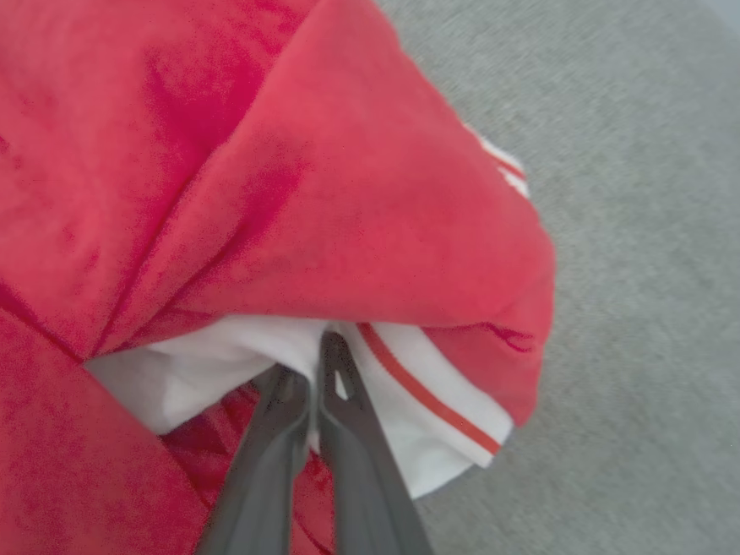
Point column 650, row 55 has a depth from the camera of 17.9 centimetres.
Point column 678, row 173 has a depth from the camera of 16.8 centimetres.
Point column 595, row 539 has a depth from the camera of 13.4 centimetres.
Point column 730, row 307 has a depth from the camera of 16.2 centimetres.
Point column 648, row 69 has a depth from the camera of 17.6 centimetres.
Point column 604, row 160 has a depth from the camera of 16.0 centimetres.
